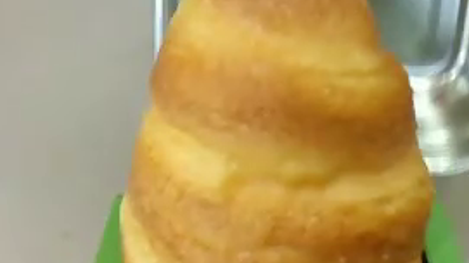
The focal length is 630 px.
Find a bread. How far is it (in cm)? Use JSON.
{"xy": [279, 201], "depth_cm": 9.6}
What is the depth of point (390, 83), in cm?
10.1
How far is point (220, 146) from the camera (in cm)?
9.8
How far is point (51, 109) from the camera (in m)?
0.28
